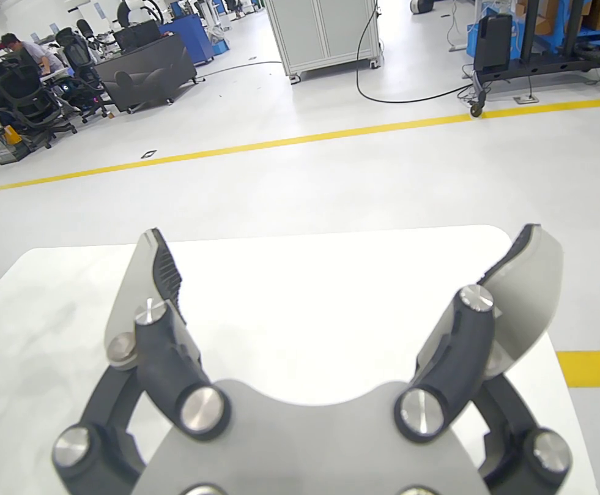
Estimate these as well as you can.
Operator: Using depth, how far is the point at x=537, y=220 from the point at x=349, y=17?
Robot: 226.4 centimetres
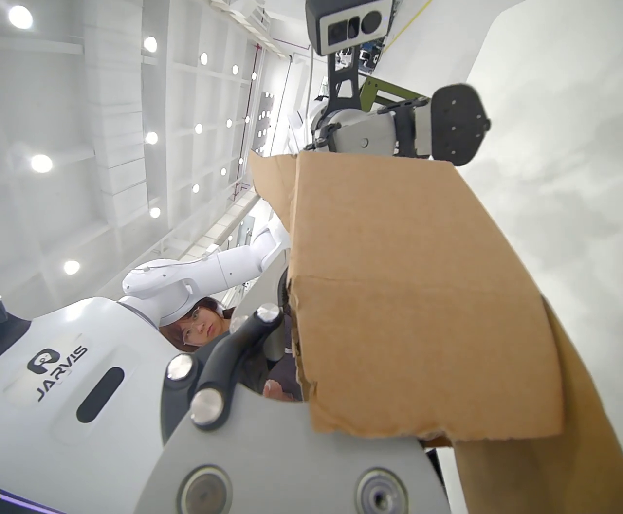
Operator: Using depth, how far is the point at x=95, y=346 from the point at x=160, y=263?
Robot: 23.9 centimetres
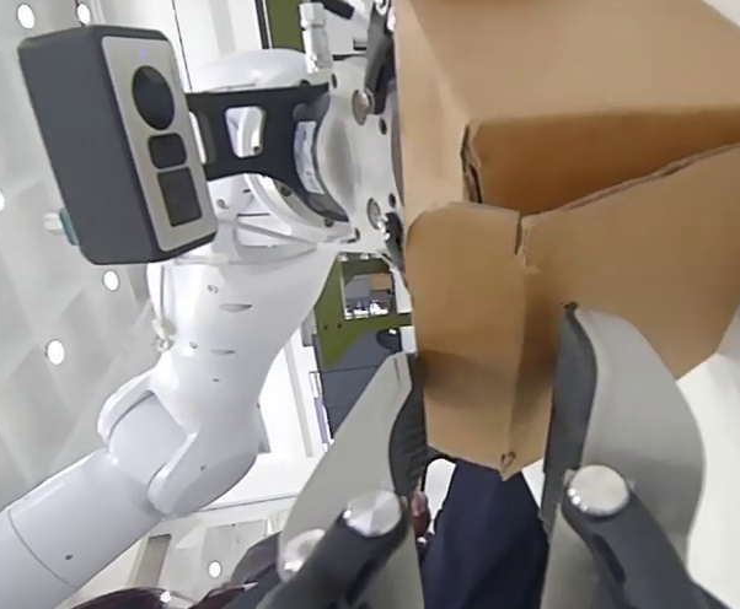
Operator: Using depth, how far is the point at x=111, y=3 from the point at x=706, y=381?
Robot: 785.9 centimetres
